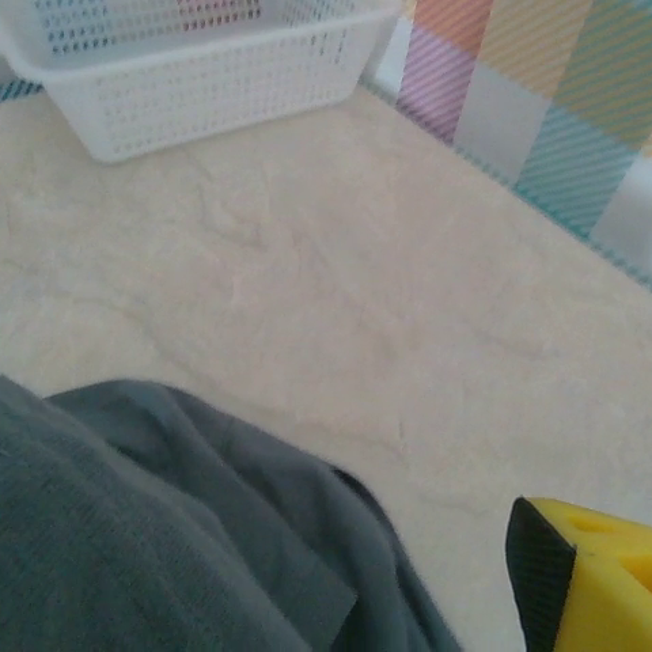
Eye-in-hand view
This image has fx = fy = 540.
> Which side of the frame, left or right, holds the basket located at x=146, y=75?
Left.
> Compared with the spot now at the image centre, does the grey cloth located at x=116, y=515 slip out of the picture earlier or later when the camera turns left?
Later.
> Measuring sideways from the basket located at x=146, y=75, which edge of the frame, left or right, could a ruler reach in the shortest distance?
Left.
